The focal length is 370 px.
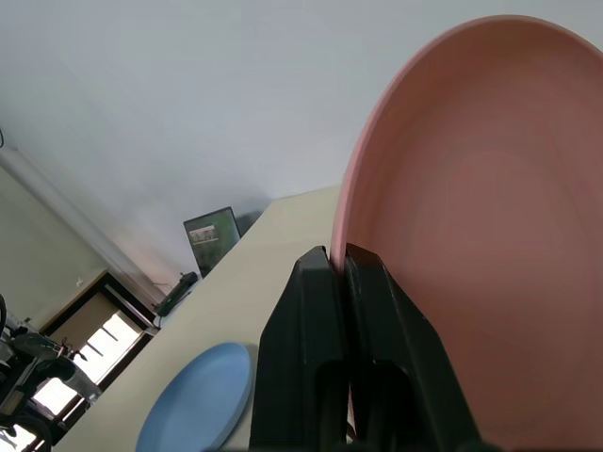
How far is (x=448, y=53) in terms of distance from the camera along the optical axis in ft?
0.37

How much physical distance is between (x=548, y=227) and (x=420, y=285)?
74mm

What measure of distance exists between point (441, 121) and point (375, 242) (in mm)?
53

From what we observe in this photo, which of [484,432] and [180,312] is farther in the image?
[180,312]

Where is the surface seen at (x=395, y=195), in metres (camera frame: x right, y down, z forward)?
(0.032, -0.010, 0.123)

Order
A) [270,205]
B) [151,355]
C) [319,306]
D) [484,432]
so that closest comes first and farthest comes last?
[319,306], [484,432], [151,355], [270,205]

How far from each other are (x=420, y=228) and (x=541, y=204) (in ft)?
0.21

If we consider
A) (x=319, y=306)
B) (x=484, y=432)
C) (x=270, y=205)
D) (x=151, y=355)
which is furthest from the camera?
(x=270, y=205)

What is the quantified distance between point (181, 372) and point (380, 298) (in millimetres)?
539

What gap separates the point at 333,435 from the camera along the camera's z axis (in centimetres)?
6.5

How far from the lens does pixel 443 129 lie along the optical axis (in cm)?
13.3

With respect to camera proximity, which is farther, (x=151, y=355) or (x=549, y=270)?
(x=151, y=355)

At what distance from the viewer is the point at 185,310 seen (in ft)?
2.55

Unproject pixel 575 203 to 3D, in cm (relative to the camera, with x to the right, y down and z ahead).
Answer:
(12.0, -1.0, 15.8)

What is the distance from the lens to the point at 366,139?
0.09 metres

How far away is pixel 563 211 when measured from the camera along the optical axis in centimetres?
15.7

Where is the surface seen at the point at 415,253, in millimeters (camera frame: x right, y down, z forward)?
(40, 9, 124)

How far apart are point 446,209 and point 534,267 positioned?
0.05m

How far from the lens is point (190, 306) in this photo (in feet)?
2.55

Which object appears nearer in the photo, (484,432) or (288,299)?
(288,299)

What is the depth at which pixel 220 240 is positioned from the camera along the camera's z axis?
1079mm

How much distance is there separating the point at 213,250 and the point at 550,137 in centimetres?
103.7

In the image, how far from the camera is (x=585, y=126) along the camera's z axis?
0.15 metres
